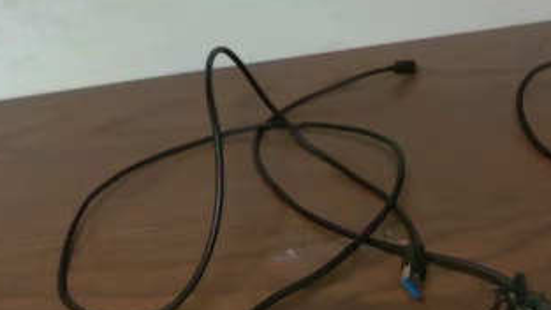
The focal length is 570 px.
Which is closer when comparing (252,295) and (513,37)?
(252,295)

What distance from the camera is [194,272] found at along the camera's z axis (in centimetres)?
35.5

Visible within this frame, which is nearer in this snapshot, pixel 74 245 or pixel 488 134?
pixel 74 245

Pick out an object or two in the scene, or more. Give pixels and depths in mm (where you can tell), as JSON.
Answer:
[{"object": "crossed cables", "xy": [219, 175]}, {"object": "blue-tipped plug", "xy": [412, 282], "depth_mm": 335}]

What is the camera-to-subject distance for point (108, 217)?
1.341 ft

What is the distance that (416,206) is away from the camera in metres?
0.395

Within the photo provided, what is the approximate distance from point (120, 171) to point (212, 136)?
3.35 inches

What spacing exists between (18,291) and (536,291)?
11.96 inches

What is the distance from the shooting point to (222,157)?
0.441 m

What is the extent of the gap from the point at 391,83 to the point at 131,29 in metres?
0.266

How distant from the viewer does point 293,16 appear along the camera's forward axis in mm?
593

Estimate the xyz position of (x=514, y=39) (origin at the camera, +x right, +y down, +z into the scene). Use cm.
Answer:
(23.4, -11.5, 60.3)

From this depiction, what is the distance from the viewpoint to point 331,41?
0.611 m

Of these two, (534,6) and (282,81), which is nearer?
(282,81)

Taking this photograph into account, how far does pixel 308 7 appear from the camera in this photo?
0.590 meters

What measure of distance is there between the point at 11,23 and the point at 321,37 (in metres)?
0.324

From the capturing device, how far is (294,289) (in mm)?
336

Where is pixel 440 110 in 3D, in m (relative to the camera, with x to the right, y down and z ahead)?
(0.135, -0.037, 0.499)
